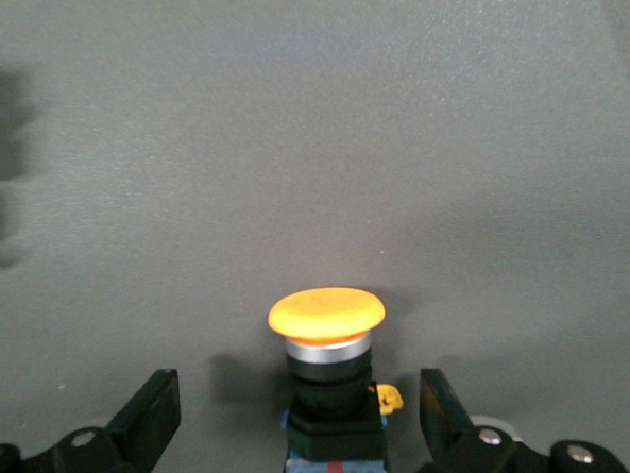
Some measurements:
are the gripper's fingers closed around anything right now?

no, they're open

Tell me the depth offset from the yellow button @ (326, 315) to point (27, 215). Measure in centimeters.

About 2.9cm.

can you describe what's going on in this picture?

a push button with a yellow mushroom-style cap sits on a plain grey surface near the bottom of the view. black gripper fingers reach in on either side of it without touching it. the rest of the surface is mostly empty, with a few soft shadows.

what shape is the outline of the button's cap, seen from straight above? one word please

round

